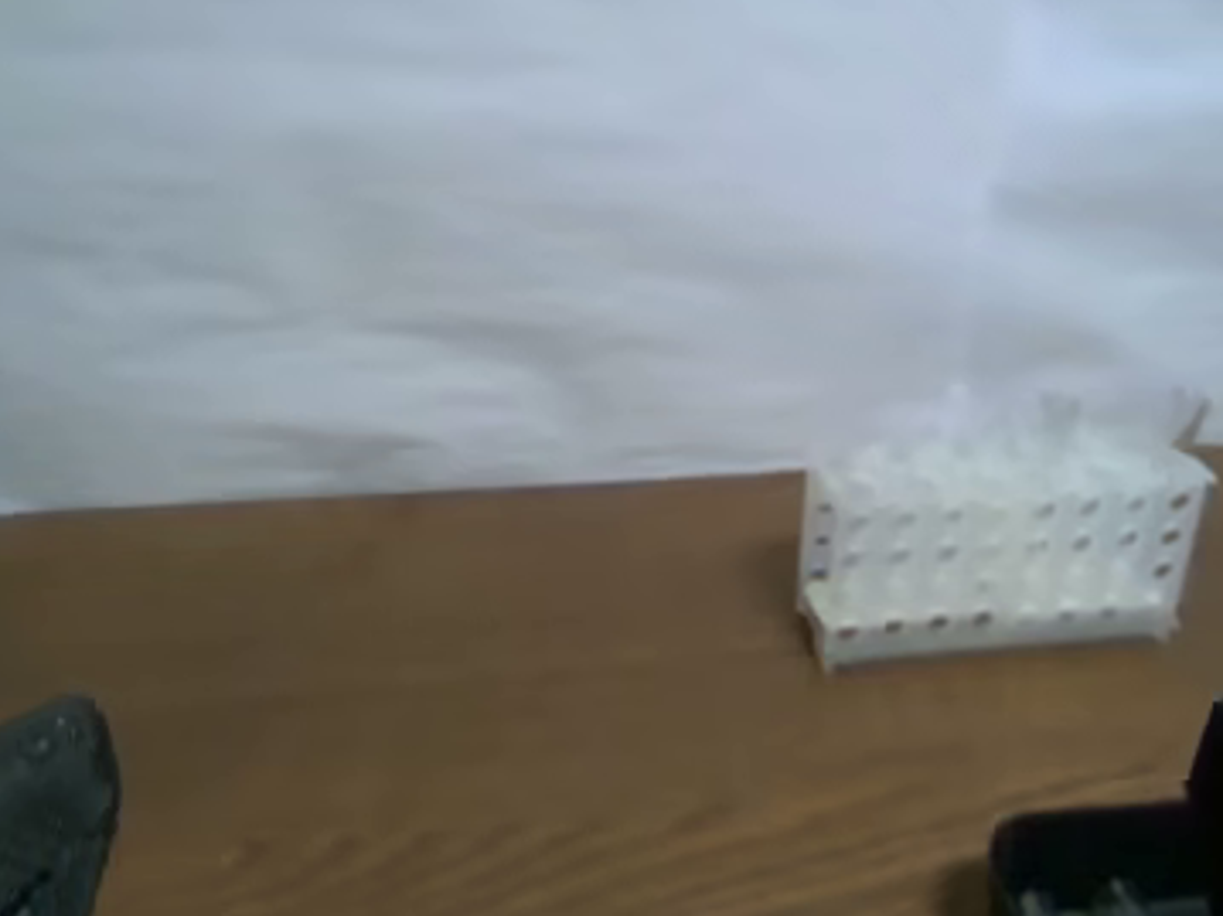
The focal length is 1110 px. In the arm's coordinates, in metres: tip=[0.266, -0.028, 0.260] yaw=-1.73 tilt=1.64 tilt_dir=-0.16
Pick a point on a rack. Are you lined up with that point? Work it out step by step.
Rack: at (1006, 556)
Going straight down, the gripper lands: below the image
Offset right in the image: about 0.157 m
Offset up in the image: about 0.360 m
Image right, in the arm's axes = (cos(yaw), sin(yaw)) = (cos(-1.73), sin(-1.73)) = (-0.159, -0.987)
Image up, in the arm's axes = (-sin(yaw), cos(yaw)) = (0.987, -0.159)
Move = offset right * image right + offset up * image up = 0.157 * (-0.159, -0.987) + 0.360 * (0.987, -0.159) = (0.330, -0.212) m
Target = tip + move = (0.266, -0.028) + (0.330, -0.212) = (0.596, -0.240) m
Distance to move = sqrt(0.330^2 + (-0.212)^2) = 0.392 m
Lined up (within 0.02 m)? 0.392 >= 0.02, so no
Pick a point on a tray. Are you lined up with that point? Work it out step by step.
Tray: at (1057, 853)
Going straight down, the gripper lands: below the image
Offset right in the image: about 0.137 m
Offset up in the image: about 0.209 m
Image right, in the arm's axes = (cos(yaw), sin(yaw)) = (cos(-1.73), sin(-1.73)) = (-0.159, -0.987)
Image up, in the arm's axes = (-sin(yaw), cos(yaw)) = (0.987, -0.159)
Move = offset right * image right + offset up * image up = 0.137 * (-0.159, -0.987) + 0.209 * (0.987, -0.159) = (0.184, -0.168) m
Target = tip + move = (0.266, -0.028) + (0.184, -0.168) = (0.450, -0.196) m
Distance to move = sqrt(0.184^2 + (-0.168)^2) = 0.249 m
Lined up (within 0.02 m)? 0.249 >= 0.02, so no
